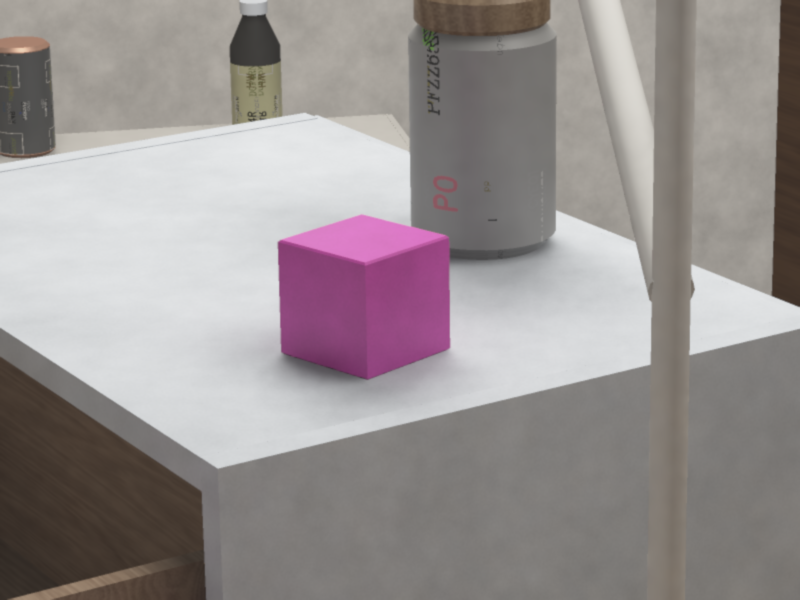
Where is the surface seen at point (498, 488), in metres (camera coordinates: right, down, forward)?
(0.035, 0.067, 0.948)

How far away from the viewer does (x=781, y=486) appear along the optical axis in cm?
102.3

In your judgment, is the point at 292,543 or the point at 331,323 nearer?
the point at 292,543

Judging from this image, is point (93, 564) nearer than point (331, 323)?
No

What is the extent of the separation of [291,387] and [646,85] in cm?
291.4

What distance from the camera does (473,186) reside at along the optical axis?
108.1 cm

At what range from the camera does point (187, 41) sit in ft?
12.076

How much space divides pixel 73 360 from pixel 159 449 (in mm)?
83

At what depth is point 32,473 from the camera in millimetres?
1167

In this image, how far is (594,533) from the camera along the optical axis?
978 millimetres

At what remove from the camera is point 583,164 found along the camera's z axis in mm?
3842

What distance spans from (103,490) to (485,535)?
0.217m

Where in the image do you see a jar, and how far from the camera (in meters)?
(483, 125), 1.073 meters

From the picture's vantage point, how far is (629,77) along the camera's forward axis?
843mm

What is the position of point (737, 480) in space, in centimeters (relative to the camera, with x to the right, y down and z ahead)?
(12.8, 6.9, 101.0)

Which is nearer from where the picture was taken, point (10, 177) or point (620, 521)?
point (620, 521)

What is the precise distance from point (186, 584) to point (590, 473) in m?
0.158

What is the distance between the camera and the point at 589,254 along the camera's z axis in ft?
3.614
